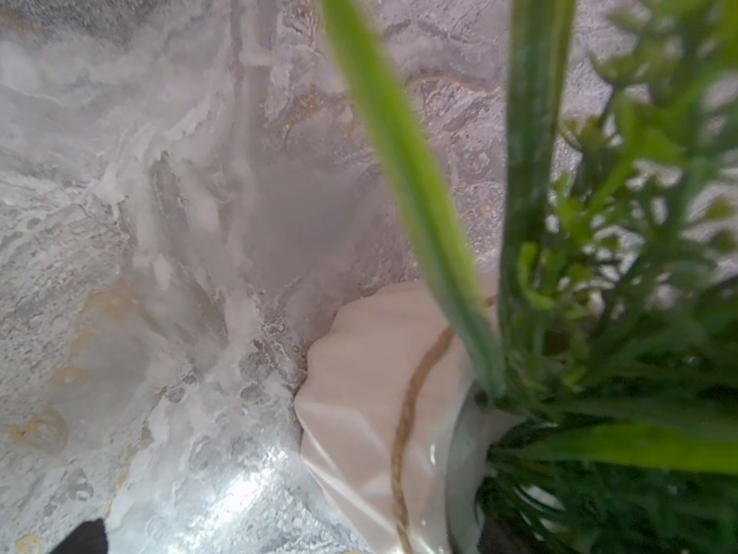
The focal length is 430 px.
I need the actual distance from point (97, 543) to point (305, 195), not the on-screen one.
12.4 centimeters
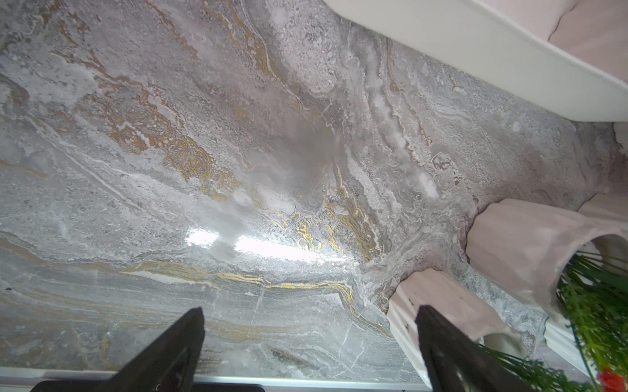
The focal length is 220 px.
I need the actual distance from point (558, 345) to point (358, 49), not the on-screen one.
45.3 centimeters
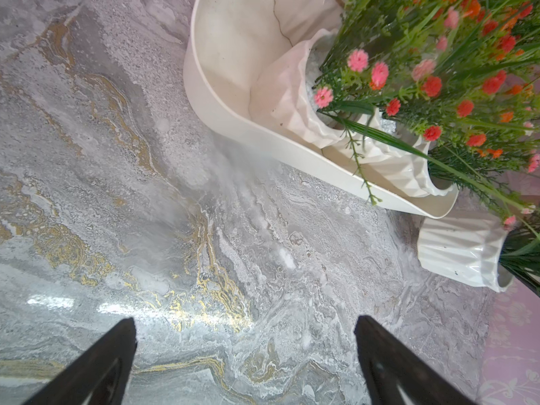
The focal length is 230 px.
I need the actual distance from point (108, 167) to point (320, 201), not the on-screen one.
23.9 centimeters
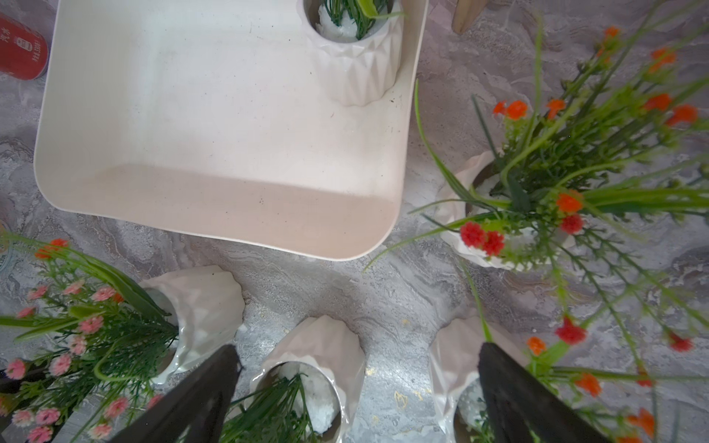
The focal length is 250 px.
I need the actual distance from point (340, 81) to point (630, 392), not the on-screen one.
37.4 centimeters
